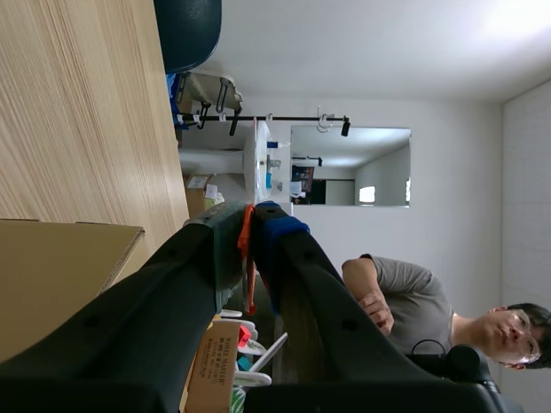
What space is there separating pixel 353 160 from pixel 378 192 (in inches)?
13.70

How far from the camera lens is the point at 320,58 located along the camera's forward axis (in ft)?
6.33

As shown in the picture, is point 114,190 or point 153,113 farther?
point 153,113

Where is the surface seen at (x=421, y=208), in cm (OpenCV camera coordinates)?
(108.7, 1.6, 254.2)

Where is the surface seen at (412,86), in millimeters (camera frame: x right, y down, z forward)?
(901, -793, 2244)

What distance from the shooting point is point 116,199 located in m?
0.37

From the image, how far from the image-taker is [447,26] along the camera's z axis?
1.55m

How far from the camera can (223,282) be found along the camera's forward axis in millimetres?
109

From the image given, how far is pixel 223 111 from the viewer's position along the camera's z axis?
2.26m

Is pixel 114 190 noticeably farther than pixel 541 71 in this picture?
No

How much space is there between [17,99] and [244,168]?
82.25 inches

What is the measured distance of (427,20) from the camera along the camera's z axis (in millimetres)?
1520

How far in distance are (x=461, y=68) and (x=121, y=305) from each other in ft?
7.71

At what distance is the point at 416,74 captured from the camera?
2061 mm

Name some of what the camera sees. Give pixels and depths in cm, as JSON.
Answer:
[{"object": "person", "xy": [412, 302], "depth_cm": 103.9}]

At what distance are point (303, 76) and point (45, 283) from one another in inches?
86.83

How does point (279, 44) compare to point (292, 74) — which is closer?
point (279, 44)

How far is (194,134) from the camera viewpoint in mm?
2453
